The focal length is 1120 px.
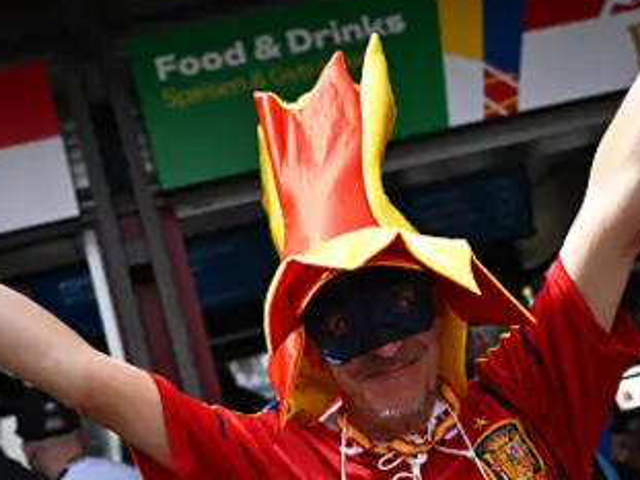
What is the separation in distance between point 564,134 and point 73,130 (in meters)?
1.89

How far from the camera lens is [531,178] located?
619cm

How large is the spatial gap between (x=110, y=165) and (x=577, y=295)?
2610 mm

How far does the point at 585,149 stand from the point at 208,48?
2.23 meters

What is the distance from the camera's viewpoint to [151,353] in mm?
4094

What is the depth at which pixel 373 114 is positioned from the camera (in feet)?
6.79

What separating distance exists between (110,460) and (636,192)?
2.67 metres

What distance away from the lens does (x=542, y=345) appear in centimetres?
211

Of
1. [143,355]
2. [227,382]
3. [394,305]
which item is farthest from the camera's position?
[227,382]

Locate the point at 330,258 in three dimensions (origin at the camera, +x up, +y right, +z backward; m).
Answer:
(-0.03, 0.02, -1.86)

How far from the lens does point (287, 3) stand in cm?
432

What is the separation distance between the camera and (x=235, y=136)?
4.17 metres

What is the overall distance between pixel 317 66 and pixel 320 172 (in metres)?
2.32

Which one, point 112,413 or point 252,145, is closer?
point 112,413

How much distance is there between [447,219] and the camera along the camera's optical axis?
19.8ft

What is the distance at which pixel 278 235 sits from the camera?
6.77ft

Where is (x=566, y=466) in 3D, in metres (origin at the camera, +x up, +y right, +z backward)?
(-0.42, 0.46, -2.11)

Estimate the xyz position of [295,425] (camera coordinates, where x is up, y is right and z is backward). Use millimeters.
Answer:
(-345, -46, -2078)

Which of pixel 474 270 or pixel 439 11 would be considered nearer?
pixel 474 270

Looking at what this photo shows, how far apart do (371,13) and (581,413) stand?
8.36 feet

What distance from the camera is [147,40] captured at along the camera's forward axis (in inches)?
165

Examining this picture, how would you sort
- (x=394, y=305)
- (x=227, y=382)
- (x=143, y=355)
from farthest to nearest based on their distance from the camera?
(x=227, y=382)
(x=143, y=355)
(x=394, y=305)

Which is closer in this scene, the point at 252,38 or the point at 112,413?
the point at 112,413
